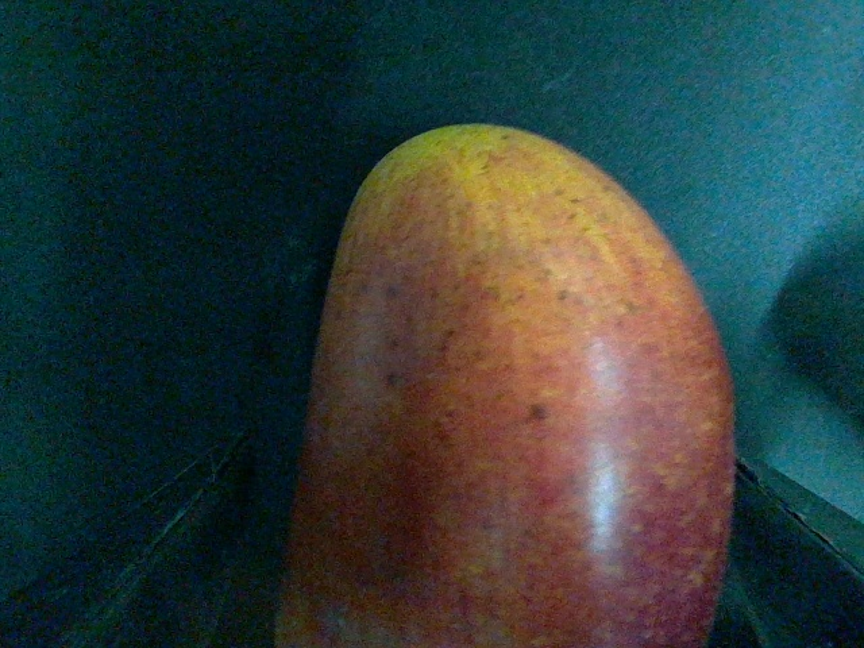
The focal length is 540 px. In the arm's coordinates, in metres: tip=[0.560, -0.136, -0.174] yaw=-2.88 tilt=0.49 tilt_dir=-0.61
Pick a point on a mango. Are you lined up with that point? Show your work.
Mango: pixel (513, 407)
Spot straight below the gripper: (474, 451)
Error right in the image ≈ 0.013 m
Error up in the image ≈ 0.020 m
Image right, in the arm's axes = (cos(yaw), sin(yaw)) = (cos(-2.88), sin(-2.88)) = (-0.966, -0.259)
Image up, in the arm's axes = (-sin(yaw), cos(yaw)) = (0.259, -0.966)
Move = error right × image right + error up × image up = 0.013 × (-0.966, -0.259) + 0.020 × (0.259, -0.966) = (-0.007, -0.023) m
New position = tip + move = (0.560, -0.136) + (-0.007, -0.023) = (0.553, -0.159) m
Distance to move = √((-0.007)² + (-0.023)²) = 0.024 m
Lined up (within 0.02 m)? 0.024 ≥ 0.02, so no
